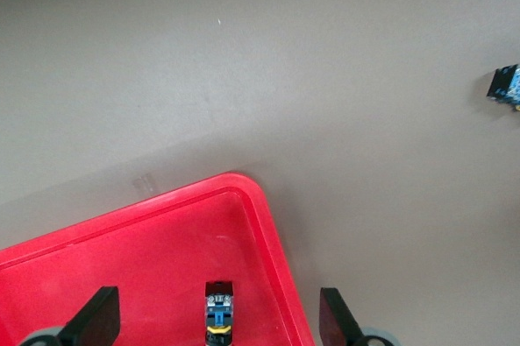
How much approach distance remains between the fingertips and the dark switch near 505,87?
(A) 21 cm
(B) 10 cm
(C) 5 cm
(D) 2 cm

A

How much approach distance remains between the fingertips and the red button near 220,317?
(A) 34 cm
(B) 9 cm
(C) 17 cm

C

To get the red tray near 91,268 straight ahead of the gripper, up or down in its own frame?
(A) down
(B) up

A

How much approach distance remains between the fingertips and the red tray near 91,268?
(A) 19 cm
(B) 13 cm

A

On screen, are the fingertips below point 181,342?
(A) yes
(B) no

B

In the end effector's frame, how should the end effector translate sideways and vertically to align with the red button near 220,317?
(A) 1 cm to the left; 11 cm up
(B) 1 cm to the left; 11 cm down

B

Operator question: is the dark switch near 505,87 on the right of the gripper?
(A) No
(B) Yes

B

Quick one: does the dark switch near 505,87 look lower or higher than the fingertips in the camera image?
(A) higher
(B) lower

A

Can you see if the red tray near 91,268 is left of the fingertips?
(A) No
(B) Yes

B

